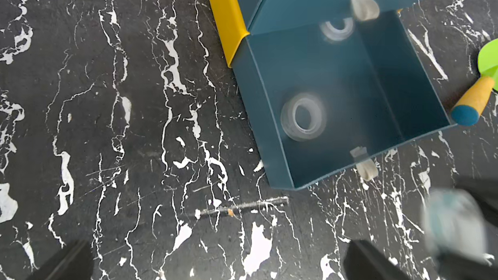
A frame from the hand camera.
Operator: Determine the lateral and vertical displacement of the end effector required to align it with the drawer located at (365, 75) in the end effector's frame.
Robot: 18.1 cm to the right; 3.9 cm down.
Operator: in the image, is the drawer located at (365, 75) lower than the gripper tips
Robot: No.
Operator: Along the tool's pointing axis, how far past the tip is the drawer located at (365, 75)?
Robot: Approximately 25.5 cm.
